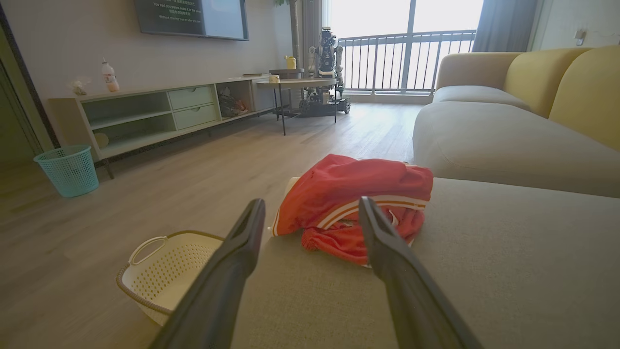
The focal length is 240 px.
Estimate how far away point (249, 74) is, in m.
2.461
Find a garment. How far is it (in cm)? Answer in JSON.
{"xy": [317, 211], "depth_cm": 32.0}
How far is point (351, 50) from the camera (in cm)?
332.9
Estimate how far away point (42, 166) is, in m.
1.099
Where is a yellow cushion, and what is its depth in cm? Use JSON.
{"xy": [536, 69], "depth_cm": 139.8}
